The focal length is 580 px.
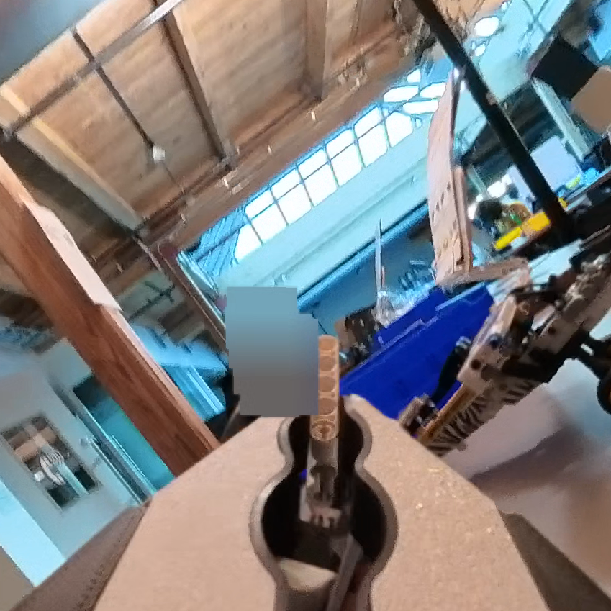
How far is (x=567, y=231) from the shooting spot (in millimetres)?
1803

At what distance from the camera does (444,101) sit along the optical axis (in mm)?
1599

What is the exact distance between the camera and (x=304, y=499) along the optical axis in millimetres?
131

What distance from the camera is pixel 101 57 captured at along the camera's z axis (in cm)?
401.3

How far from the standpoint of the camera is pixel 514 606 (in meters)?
0.07

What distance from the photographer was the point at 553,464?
342mm
